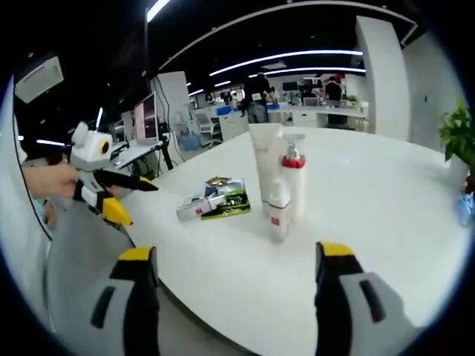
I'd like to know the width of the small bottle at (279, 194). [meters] Roughly 0.031 meters
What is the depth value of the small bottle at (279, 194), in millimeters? Roughly 211 millimeters
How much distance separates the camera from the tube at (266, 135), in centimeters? Roughly 24.9 centimeters
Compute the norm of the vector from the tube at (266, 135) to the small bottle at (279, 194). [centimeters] Roughly 10.2 centimeters
